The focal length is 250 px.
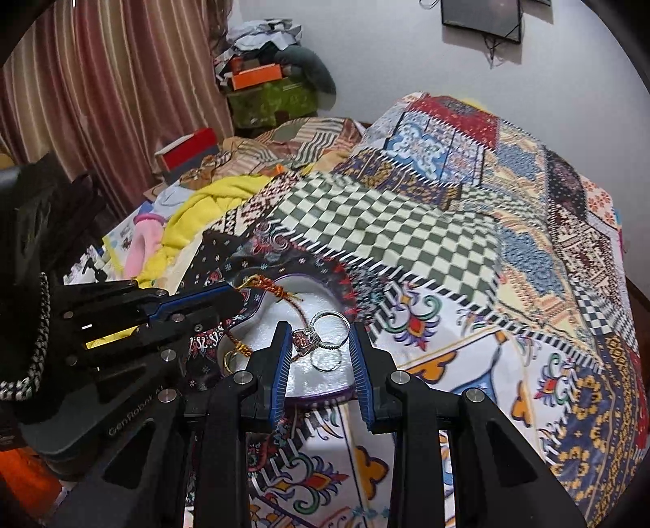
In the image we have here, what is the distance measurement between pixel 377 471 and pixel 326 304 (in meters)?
0.130

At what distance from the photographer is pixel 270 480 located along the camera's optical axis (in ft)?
0.401

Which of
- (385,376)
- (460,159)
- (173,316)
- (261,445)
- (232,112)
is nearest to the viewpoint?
(385,376)

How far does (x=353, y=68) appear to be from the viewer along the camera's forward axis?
1.148 meters

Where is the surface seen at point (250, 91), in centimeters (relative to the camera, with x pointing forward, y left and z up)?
(116.3, 38.4, 103.5)

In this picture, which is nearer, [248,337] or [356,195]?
[248,337]

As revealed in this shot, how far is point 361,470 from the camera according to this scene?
4.94 inches

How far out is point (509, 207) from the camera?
320mm

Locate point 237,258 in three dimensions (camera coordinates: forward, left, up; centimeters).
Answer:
(23.8, 7.8, 1.0)

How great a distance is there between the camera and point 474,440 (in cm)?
4.6

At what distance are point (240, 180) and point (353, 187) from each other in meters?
0.239

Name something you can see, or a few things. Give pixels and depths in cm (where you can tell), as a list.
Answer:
- heart-shaped purple tin [325, 392]: 14.2 cm
- stone-set ring [307, 339]
- bed [467, 260]: 19.8 cm
- plain band [326, 359]

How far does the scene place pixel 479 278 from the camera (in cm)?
18.6

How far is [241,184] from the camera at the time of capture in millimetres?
425

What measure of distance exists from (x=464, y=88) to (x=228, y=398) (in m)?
1.478

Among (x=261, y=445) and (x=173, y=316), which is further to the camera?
(x=261, y=445)

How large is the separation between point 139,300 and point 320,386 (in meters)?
0.122

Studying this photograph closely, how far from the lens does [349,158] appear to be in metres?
0.505
